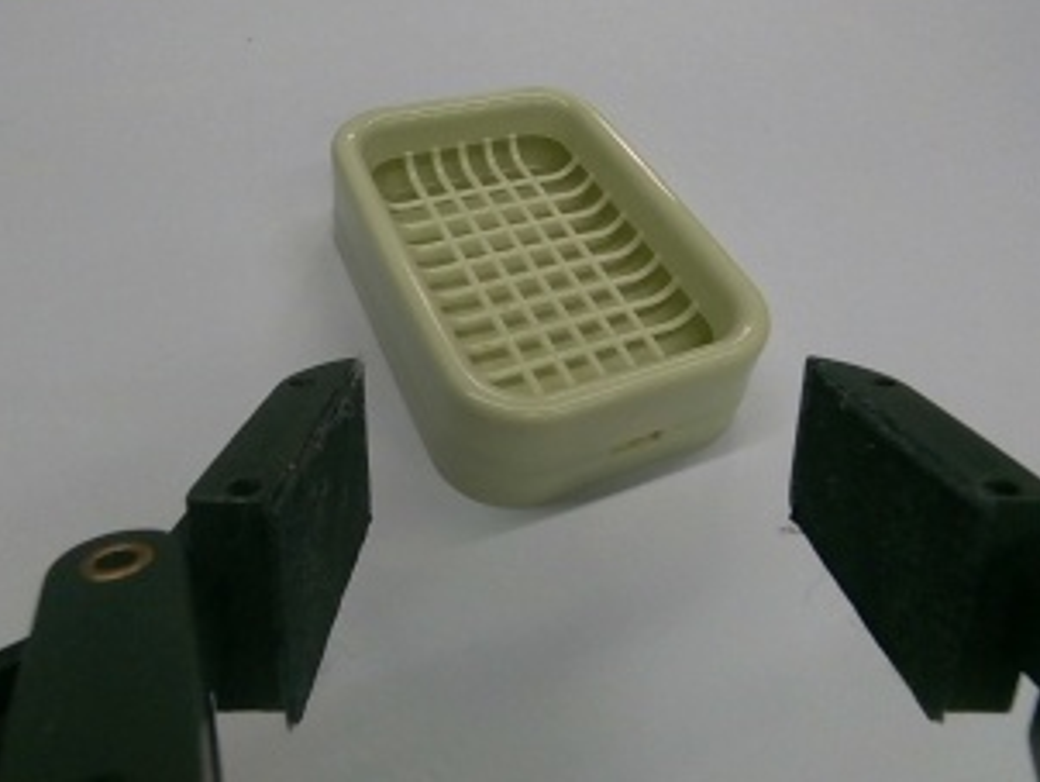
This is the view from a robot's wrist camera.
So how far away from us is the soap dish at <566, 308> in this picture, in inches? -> I'd say 8.0 in.
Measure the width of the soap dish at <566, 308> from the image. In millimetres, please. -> Close to 89 mm.
